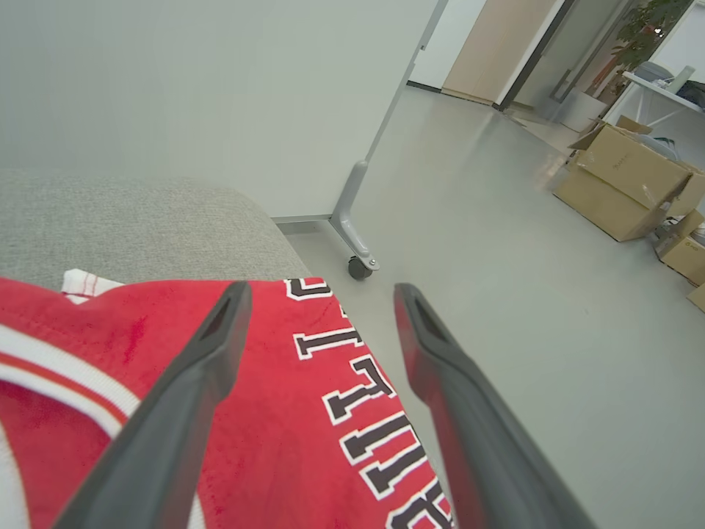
Query: Please tell me the depth of pixel (x=84, y=244) as seen from the camera.
Result: about 23.3 centimetres
Query: In this picture, how far from the camera is pixel (x=219, y=98)?
Result: about 56.9 centimetres
Query: Does pixel (x=246, y=494) appear deeper in the image than pixel (x=42, y=270)? Yes or no?
Result: no
Query: Distance of pixel (x=97, y=213) from the lens?
Result: about 26.3 centimetres
Query: Distance of pixel (x=217, y=103) from the lens?
Result: about 57.4 centimetres
Query: Distance between pixel (x=84, y=244) and pixel (x=42, y=270) please
Result: about 3.4 centimetres
